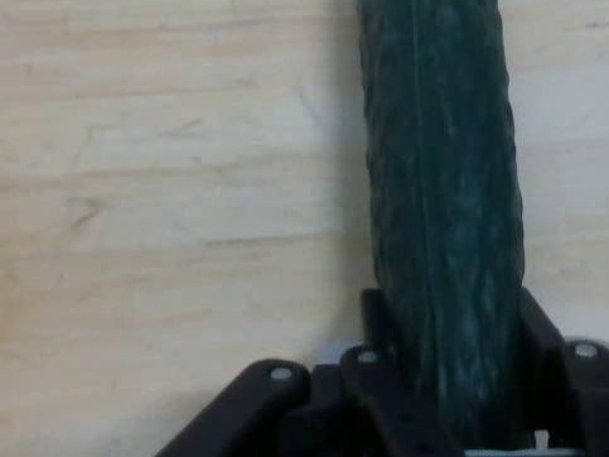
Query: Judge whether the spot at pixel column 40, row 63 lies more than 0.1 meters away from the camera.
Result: yes
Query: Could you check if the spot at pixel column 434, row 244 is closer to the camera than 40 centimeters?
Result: yes
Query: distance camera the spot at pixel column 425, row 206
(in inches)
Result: 6.9 inches
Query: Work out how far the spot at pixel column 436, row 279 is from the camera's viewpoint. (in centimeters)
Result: 16.8 centimeters
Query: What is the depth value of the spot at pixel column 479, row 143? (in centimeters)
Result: 18.0 centimeters
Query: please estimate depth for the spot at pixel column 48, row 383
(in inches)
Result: 8.2 inches
